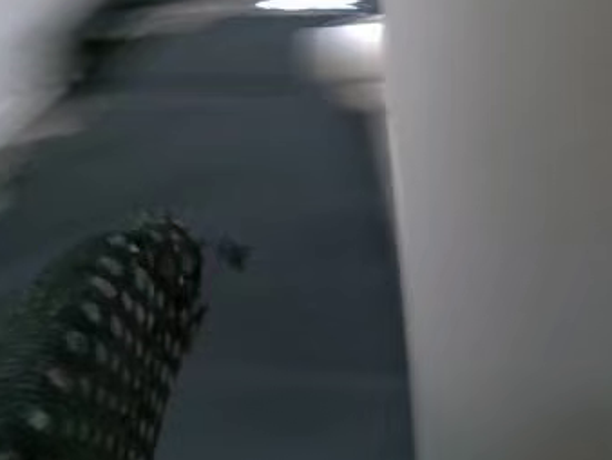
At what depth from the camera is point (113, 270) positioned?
7.3 cm

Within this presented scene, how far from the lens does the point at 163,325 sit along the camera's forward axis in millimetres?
78

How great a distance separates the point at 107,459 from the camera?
65 mm

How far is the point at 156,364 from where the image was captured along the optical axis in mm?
76

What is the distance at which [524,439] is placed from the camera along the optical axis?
0.062 m

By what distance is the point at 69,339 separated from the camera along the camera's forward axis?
66mm

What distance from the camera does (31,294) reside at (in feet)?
0.239

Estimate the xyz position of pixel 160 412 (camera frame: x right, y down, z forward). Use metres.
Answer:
(-0.014, 0.018, 0.075)

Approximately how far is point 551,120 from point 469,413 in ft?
0.093

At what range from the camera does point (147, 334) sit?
0.247 ft

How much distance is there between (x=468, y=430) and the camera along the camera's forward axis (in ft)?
0.212

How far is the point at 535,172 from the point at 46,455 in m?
0.044

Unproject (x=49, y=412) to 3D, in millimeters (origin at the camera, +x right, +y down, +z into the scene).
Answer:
(-21, 15, 61)

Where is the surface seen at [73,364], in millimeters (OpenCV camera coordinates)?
(-20, 12, 65)

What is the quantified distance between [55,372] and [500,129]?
0.136 ft
